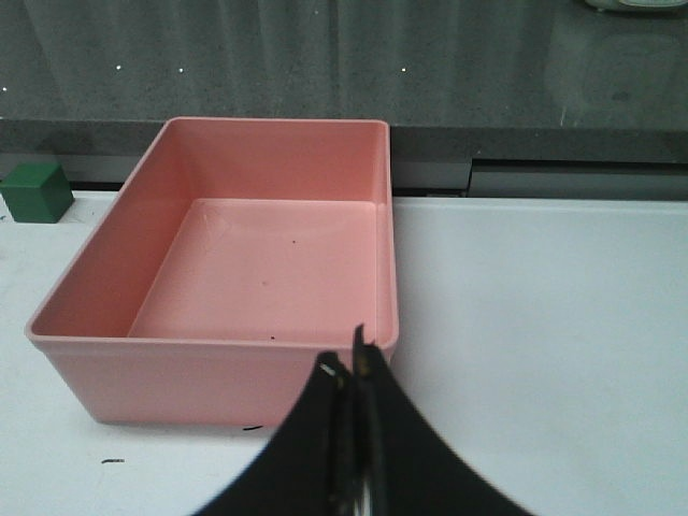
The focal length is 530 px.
Q: Does the pink bin located at (x=216, y=371) appear closer to the camera than the spot at (x=68, y=192) in this picture?
A: yes
Q: At what distance from the camera does the spot at (x=169, y=483) appear?
A: 36.7 centimetres
Q: What distance is the spot at (x=76, y=120) from the camera at?
A: 59.6 centimetres
